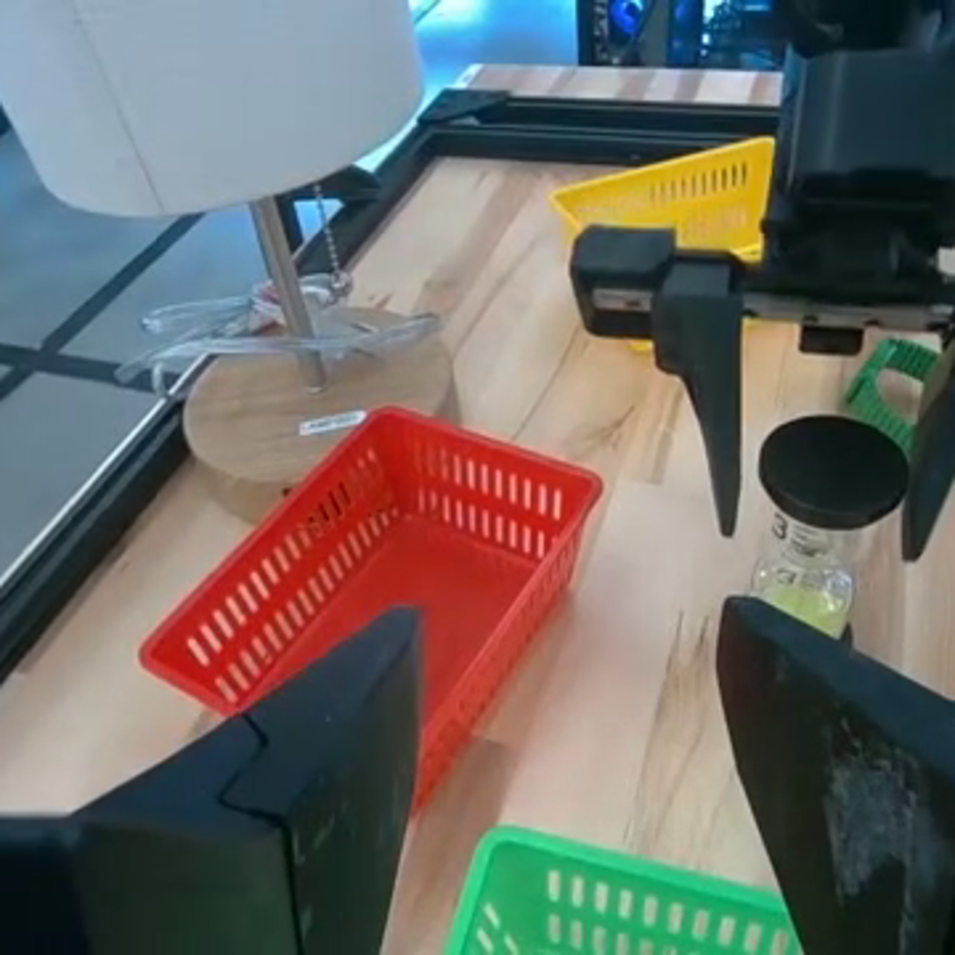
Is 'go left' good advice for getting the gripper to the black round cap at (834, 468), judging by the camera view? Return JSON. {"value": "no"}
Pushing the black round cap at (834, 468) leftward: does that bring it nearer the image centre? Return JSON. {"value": "yes"}
